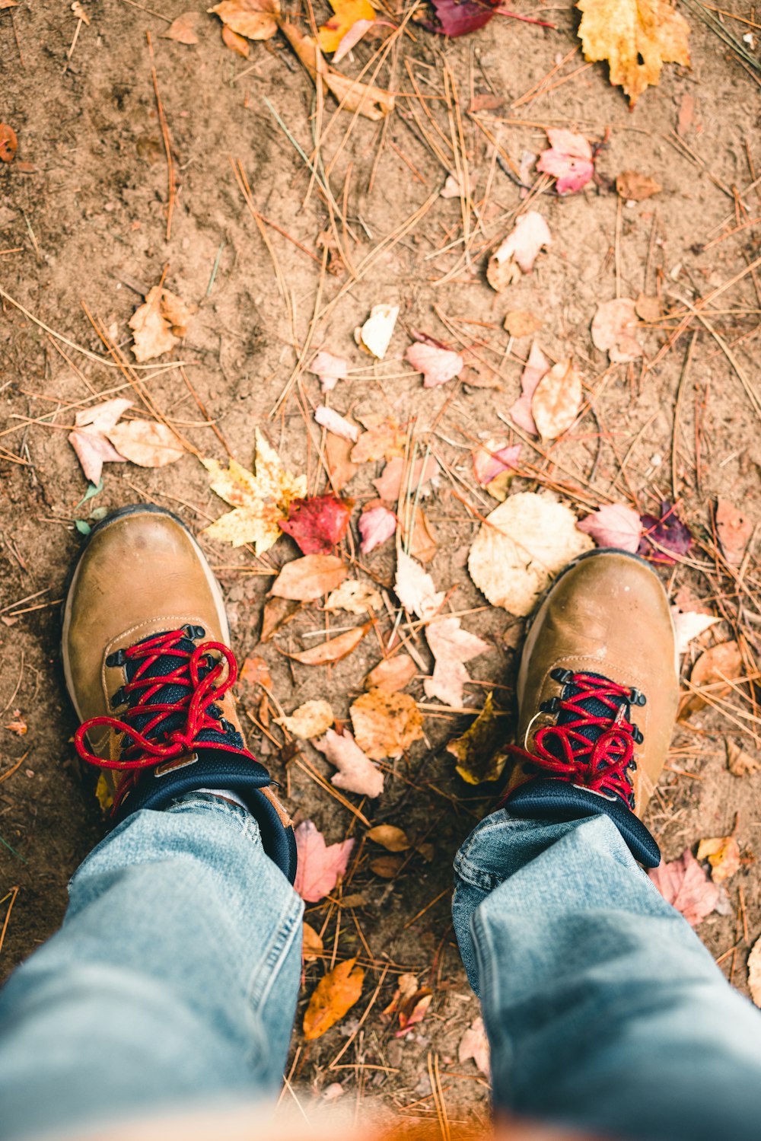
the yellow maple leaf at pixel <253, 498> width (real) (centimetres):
7
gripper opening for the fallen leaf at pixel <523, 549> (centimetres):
8
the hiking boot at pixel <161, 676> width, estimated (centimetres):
10
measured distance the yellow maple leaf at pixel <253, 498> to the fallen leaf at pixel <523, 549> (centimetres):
19
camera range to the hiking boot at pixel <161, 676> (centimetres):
52
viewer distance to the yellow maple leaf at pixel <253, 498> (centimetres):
55
